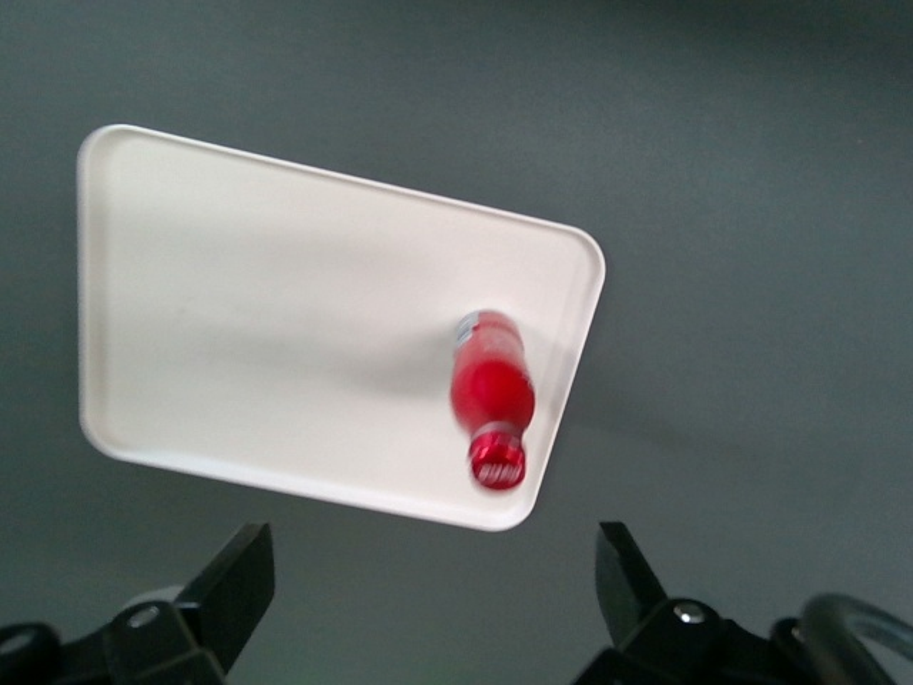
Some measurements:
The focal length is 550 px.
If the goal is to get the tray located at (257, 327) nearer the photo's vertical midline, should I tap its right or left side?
left

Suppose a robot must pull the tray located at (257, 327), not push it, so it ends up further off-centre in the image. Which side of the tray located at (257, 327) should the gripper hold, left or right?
left

